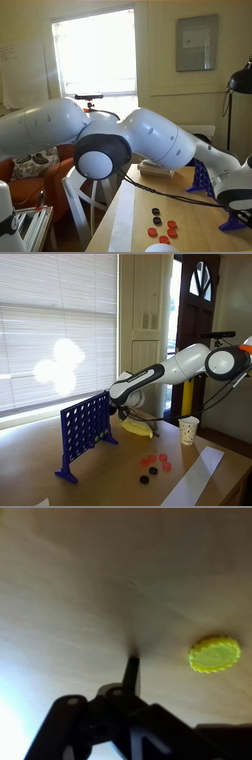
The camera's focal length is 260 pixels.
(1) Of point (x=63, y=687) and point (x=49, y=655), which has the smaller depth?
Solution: point (x=49, y=655)
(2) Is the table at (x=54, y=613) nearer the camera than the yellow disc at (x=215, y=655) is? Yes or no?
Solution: yes
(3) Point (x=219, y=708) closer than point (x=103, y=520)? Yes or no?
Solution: no
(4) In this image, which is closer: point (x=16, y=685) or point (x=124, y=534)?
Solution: point (x=124, y=534)
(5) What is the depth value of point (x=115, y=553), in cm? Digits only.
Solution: 10.0
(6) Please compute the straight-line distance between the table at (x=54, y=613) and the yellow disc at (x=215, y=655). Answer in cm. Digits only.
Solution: 9.0
